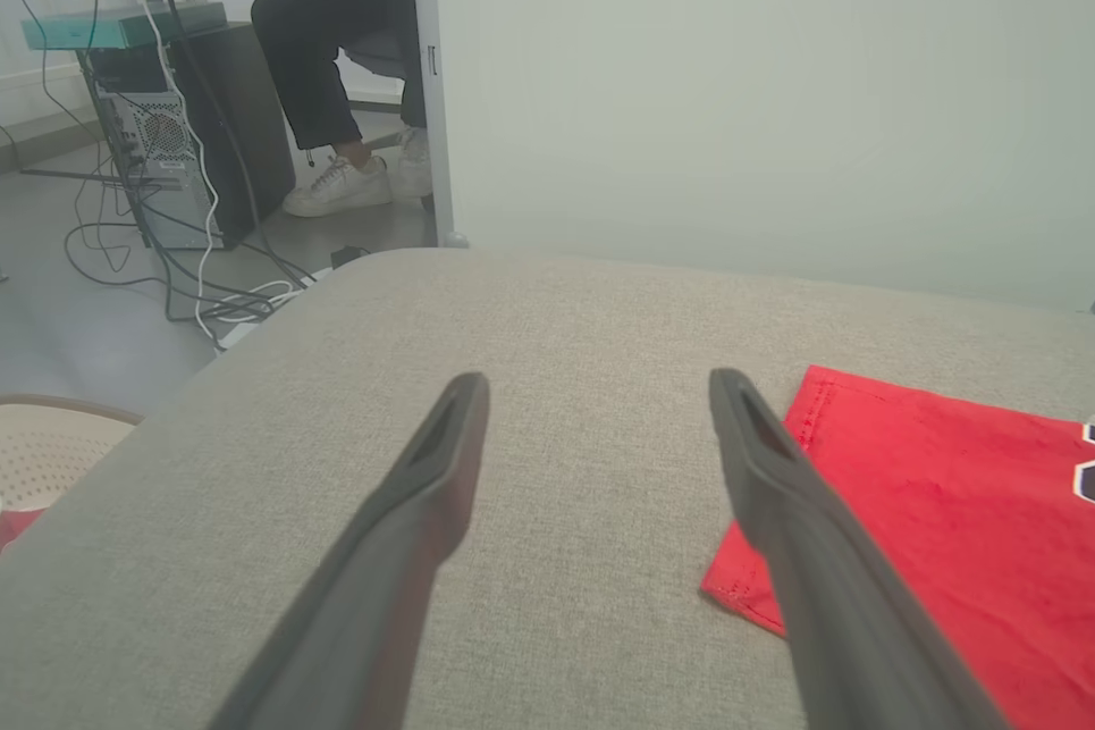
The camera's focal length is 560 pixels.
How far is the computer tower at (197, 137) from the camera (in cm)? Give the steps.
True size: about 44.7 cm
Edge pixels: (167, 43), (233, 245)
Size in pixels = sqrt((233 - 167)^2 + (245 - 43)^2) = 213 px
Depth = focal length * true size / size in pixels = 560 * 44.7 / 213 = 117.5 cm
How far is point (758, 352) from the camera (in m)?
0.383
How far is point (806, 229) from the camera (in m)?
0.796
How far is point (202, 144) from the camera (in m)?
1.184
